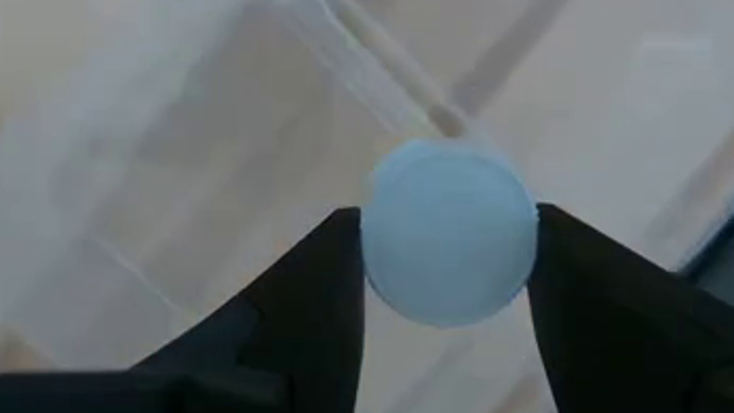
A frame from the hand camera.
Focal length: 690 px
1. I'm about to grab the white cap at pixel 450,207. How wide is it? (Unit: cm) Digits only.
2.5
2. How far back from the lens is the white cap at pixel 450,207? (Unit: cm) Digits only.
9.8
